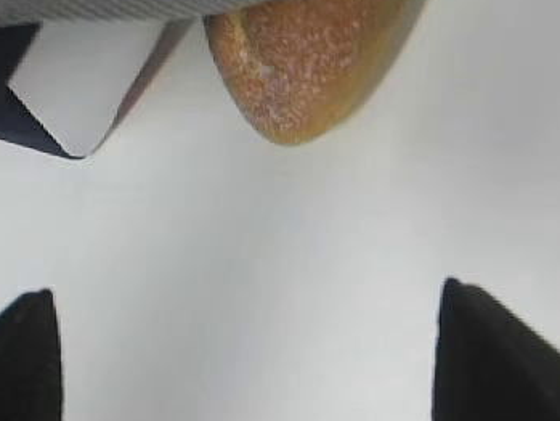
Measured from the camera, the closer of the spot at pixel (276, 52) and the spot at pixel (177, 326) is the spot at pixel (276, 52).
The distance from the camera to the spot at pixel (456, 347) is 10.9 cm.
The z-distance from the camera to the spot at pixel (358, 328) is 28.4 cm.
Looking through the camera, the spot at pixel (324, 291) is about 28.9 cm away.
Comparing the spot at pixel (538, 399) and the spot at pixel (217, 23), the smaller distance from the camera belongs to the spot at pixel (538, 399).
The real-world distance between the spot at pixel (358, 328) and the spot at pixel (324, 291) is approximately 1.8 cm.
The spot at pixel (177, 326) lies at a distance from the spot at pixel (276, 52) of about 12.8 cm.
